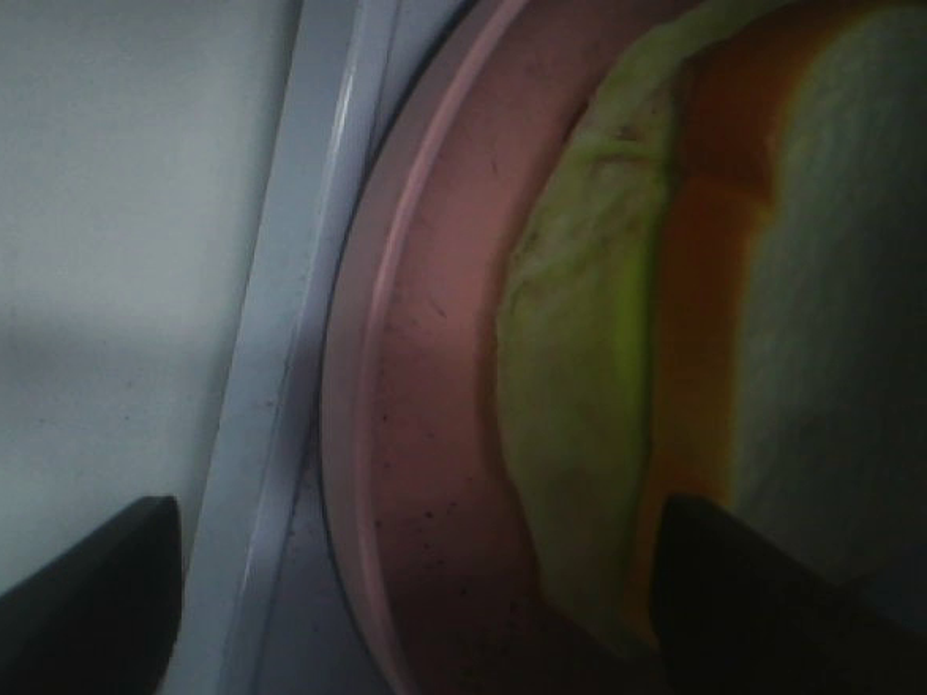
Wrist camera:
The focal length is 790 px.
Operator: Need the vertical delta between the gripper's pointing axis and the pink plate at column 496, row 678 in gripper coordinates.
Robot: 6.3 centimeters down
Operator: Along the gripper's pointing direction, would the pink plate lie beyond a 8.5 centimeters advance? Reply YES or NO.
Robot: NO
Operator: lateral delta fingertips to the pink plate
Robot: 1.8 centimeters to the right
